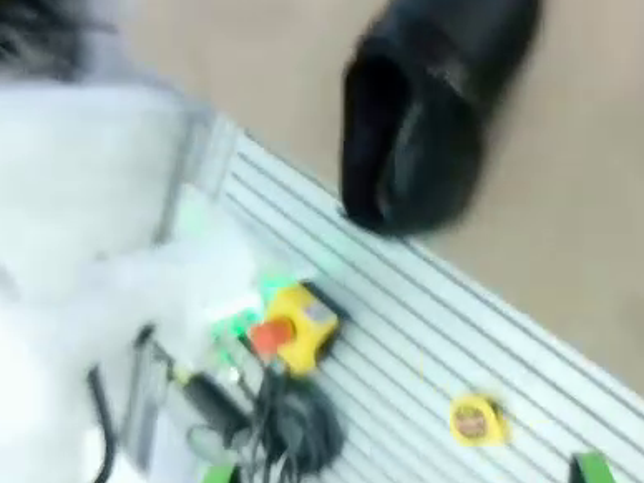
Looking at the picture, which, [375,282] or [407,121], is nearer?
[407,121]

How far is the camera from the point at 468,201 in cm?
42.7

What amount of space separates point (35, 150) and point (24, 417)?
1214 mm

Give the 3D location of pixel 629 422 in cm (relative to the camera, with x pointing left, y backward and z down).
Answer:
(-28.6, -49.2, 16.7)

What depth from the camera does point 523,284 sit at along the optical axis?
0.409 m

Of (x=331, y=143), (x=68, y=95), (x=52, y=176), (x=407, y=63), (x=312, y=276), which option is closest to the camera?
(x=407, y=63)

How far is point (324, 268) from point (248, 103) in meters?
0.237

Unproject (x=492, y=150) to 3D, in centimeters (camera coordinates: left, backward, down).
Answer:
(-11.8, -40.9, -6.6)

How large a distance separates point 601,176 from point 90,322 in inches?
20.16

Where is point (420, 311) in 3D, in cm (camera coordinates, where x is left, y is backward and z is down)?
(-10.5, -63.7, 7.4)

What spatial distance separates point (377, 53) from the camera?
0.351 meters

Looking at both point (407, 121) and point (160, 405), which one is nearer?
point (407, 121)

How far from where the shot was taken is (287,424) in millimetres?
770

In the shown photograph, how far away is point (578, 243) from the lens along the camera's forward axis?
1.239ft

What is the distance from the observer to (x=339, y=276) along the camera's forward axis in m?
0.706

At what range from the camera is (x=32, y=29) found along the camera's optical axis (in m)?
2.835

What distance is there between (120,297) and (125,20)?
0.335 m

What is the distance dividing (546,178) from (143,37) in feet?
1.636

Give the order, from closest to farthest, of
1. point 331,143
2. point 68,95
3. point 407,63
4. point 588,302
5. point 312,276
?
1. point 407,63
2. point 588,302
3. point 331,143
4. point 312,276
5. point 68,95

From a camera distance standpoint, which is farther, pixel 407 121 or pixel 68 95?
pixel 68 95

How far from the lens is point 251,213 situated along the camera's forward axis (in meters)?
0.791

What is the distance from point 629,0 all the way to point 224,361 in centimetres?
63.6

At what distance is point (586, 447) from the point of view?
525 mm
